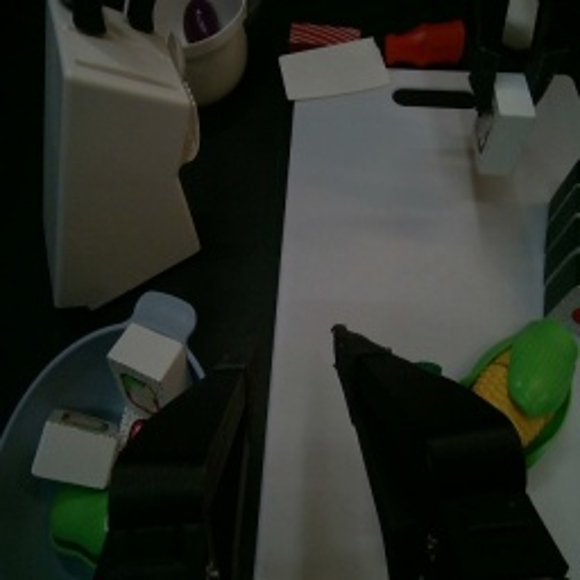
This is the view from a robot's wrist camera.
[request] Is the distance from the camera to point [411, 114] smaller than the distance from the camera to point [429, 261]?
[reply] no
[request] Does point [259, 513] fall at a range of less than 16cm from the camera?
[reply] no
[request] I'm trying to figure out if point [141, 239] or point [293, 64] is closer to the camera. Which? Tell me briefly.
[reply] In the comparison between point [141, 239] and point [293, 64], the closer to the camera is point [141, 239].
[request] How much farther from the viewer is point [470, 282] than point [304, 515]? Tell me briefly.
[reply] The depth gap between point [304, 515] and the farther point [470, 282] is 5.6cm.
